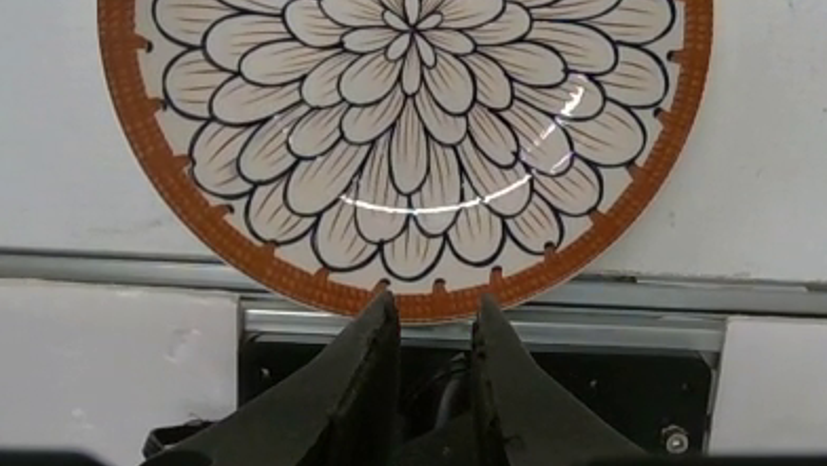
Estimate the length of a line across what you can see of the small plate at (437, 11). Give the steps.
Actual size ≈ 20.2 cm
Opposite edges: (100, 11), (709, 11)
Size in pixels = 709 - 100 = 609 px
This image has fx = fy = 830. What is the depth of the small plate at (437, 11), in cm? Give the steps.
Distance = focal length * actual size / size in pixels = 830 * 20.2 / 609 = 27.5 cm
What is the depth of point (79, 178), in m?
0.329
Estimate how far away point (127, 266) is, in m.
0.338
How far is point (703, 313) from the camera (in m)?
0.357
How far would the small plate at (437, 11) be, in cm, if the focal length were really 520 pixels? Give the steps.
Distance = focal length * actual size / size in pixels = 520 * 20.2 / 609 = 17.2 cm
